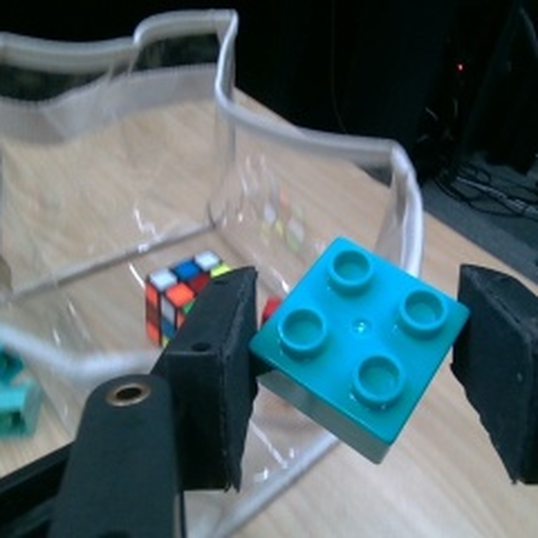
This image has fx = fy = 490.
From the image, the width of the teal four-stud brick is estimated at 0.030m.
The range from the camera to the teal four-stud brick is 0.088m.
